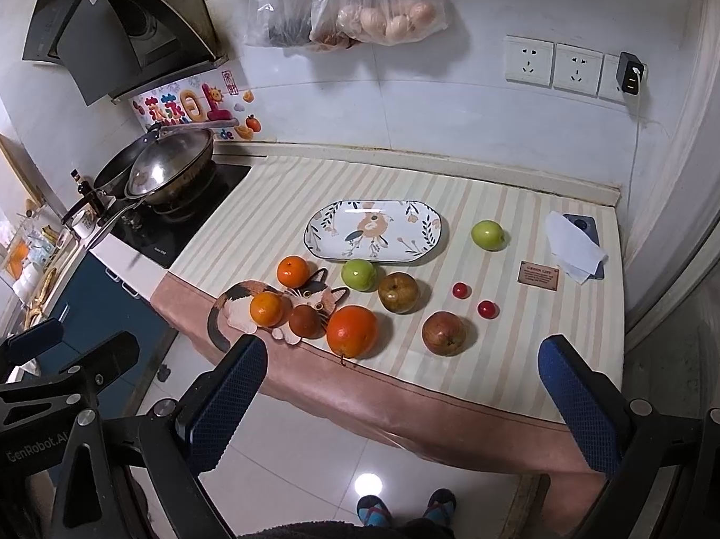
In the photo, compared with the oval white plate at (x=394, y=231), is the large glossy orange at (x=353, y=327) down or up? Down
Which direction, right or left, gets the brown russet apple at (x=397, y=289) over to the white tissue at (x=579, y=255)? Right
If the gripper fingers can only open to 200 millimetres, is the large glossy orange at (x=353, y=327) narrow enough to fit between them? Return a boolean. True
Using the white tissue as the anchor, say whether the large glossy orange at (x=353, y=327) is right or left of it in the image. Left
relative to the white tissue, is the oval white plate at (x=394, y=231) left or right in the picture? Left
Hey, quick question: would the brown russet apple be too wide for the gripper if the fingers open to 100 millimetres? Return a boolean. False
